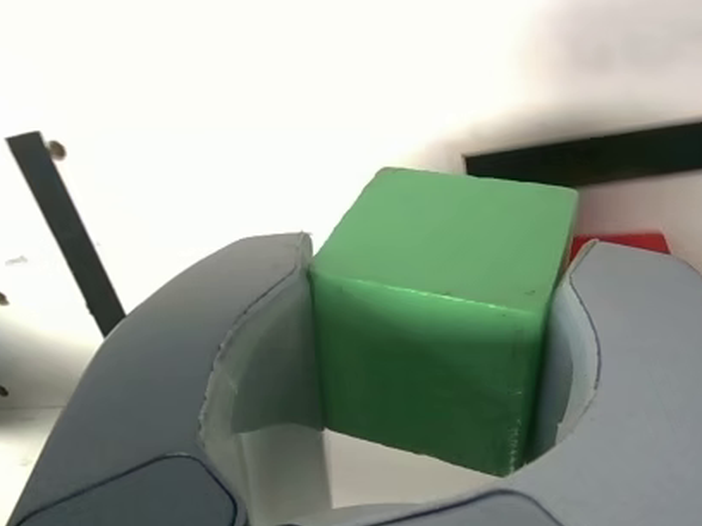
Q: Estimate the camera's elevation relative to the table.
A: Approximately 0.235 m
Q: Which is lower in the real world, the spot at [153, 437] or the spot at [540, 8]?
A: The spot at [540, 8]
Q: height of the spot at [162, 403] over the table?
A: Approximately 0.179 m
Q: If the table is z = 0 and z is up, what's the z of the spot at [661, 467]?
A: Approximately 0.181 m
